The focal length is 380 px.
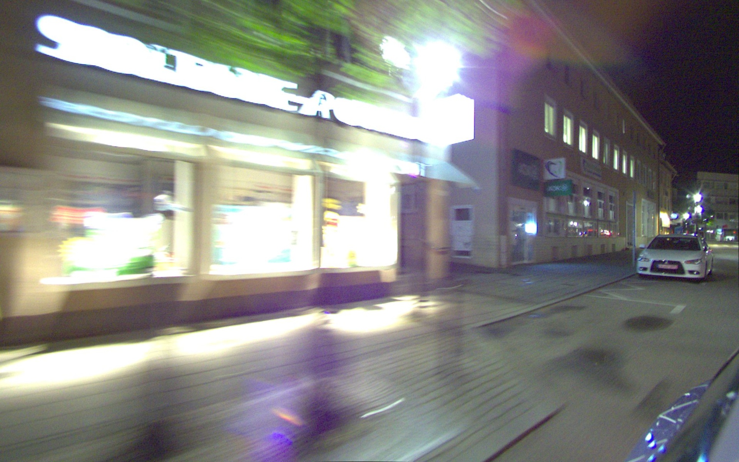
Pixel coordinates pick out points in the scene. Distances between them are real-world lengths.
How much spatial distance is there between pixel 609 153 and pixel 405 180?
75.8 feet

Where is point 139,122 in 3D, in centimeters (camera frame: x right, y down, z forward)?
(-319, -142, 540)

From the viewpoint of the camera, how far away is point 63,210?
8776 millimetres

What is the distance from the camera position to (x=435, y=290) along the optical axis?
361 inches

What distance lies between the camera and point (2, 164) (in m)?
4.65

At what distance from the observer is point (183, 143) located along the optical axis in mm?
6121

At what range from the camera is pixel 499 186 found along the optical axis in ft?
48.6

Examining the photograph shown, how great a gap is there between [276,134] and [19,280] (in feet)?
13.4

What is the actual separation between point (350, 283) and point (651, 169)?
1602 inches

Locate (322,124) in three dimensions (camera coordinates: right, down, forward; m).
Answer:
(-0.32, -0.75, 2.91)

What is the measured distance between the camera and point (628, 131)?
1197 inches

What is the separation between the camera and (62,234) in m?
7.34

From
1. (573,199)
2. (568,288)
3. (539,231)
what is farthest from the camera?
(573,199)

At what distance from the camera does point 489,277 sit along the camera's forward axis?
37.6 ft

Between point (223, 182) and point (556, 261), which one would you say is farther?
point (556, 261)

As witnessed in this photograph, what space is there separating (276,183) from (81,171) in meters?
4.65

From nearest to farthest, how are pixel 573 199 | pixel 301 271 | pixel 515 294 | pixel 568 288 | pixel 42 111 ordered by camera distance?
pixel 42 111 → pixel 301 271 → pixel 515 294 → pixel 568 288 → pixel 573 199

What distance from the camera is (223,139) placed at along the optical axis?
6.22 meters

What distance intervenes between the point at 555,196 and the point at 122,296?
64.1 ft

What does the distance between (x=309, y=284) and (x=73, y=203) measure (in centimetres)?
627

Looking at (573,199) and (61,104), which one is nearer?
(61,104)

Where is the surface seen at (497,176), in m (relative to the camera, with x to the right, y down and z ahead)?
(5.13, -1.85, 14.81)
